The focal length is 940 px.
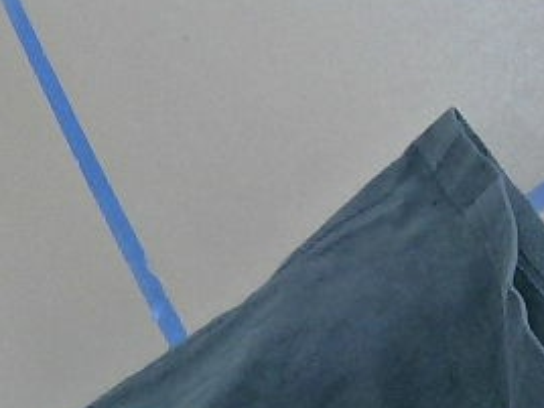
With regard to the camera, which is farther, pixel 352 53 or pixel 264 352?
pixel 352 53

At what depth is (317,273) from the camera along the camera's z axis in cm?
38.3

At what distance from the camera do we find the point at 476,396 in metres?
0.334

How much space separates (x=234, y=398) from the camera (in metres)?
0.365

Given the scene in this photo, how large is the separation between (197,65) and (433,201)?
0.156 m

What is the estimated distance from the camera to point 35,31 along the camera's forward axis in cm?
53.8

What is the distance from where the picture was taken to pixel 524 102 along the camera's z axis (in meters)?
0.391

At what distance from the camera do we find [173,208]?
44.5 cm

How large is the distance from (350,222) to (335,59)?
3.52 inches

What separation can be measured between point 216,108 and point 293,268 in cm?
10.5

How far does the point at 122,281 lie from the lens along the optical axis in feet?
1.439

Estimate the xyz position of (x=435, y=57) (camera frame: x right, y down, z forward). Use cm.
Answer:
(7.3, -6.5, 42.0)

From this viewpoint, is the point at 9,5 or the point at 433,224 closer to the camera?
the point at 433,224

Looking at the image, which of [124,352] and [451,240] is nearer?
[451,240]

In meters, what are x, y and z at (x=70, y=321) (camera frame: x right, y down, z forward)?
(-0.093, 0.055, 0.442)

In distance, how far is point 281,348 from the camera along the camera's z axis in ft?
1.199

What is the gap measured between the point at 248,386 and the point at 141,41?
213 mm

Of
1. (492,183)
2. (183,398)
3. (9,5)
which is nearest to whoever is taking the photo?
(492,183)

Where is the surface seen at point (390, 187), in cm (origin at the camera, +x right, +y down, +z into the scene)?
(5.0, -0.7, 39.2)

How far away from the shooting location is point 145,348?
1.371 ft

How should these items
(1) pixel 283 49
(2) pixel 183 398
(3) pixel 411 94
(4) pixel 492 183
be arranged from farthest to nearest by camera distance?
(1) pixel 283 49, (3) pixel 411 94, (2) pixel 183 398, (4) pixel 492 183

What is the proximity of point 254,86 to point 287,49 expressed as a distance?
2.3 cm

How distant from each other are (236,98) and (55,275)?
0.120m
